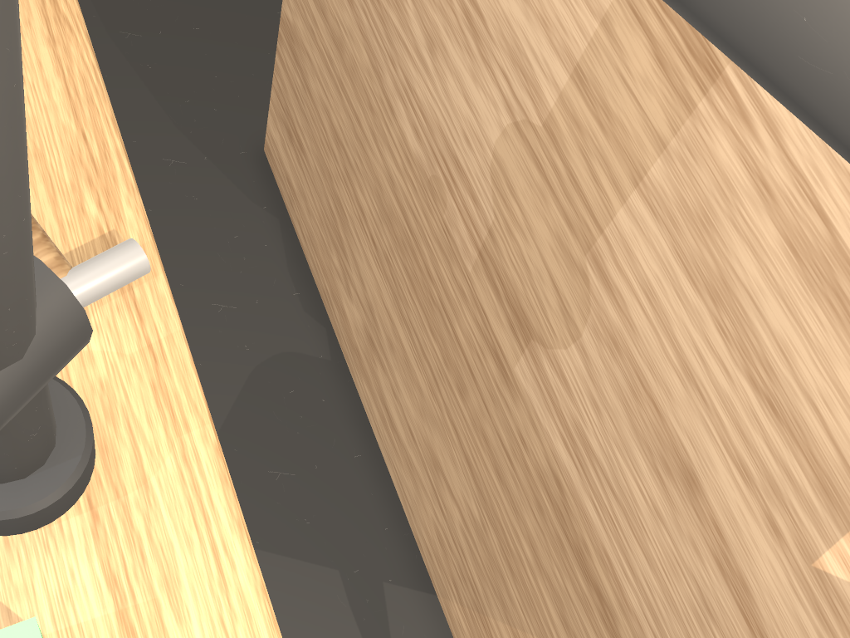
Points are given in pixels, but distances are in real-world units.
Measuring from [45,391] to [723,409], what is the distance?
16.31 inches

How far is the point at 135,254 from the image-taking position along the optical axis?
0.734 m

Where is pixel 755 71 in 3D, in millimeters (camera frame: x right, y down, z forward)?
(59, -44, 192)

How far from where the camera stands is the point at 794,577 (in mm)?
669

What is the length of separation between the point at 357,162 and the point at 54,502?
69.3 centimetres

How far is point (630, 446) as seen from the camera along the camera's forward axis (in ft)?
2.686

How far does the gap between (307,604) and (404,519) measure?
0.164m

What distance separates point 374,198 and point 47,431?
25.74 inches

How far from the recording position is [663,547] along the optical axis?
807mm

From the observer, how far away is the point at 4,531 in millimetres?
637

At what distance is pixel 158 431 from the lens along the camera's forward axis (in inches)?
27.59

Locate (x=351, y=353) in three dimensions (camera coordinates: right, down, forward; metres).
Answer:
(-0.098, 0.046, 1.441)

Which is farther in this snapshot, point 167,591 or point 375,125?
point 375,125

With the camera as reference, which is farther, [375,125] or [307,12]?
[307,12]

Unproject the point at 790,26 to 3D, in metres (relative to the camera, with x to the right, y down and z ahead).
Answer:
(0.059, -0.047, 0.174)

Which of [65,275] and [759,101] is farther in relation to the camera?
[65,275]

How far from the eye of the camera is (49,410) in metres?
0.612

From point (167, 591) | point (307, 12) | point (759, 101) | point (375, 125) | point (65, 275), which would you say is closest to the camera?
point (759, 101)

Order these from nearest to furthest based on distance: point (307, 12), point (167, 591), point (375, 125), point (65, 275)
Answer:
point (167, 591) → point (65, 275) → point (375, 125) → point (307, 12)

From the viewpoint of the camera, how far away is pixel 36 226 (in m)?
0.732

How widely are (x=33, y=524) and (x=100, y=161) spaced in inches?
11.19

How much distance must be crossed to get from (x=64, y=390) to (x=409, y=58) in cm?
52.0

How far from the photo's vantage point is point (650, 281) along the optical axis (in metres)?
0.744
